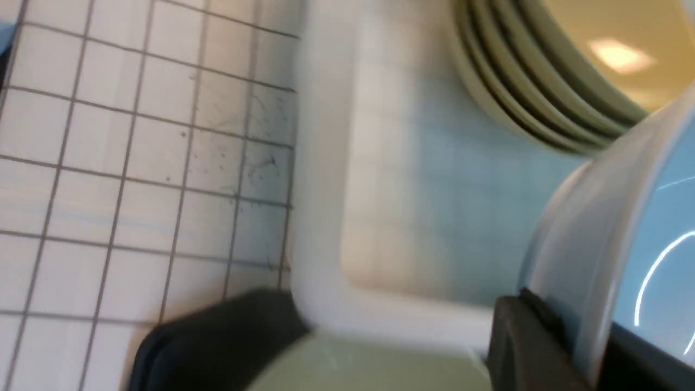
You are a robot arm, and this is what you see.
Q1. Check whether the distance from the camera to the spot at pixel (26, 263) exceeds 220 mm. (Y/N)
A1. Y.

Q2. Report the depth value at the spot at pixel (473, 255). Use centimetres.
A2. Estimated at 41.7 cm.

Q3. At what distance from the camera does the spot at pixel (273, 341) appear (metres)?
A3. It's roughly 0.335 m from the lens.

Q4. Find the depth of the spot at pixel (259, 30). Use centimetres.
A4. Roughly 38.2 cm.

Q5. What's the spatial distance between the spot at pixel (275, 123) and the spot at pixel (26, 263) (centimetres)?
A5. They're about 18.4 cm apart.

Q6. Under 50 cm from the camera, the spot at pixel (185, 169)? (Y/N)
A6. Y.

